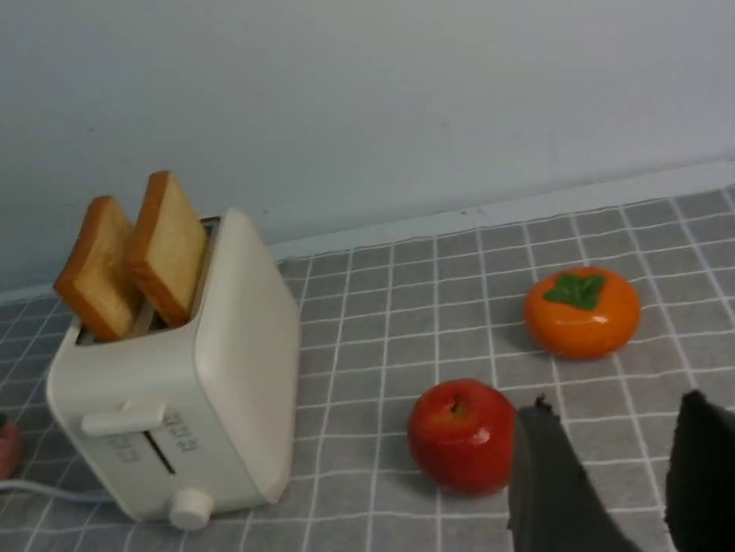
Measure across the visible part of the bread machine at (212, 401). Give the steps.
Physical size ~ 16.8 cm
Edge pixels: (144, 308), (280, 494)
Size in the image = sqrt((280 - 144)**2 + (494 - 308)**2) = 230 px
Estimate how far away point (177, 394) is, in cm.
43.8
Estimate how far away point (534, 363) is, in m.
0.579
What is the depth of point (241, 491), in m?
0.498
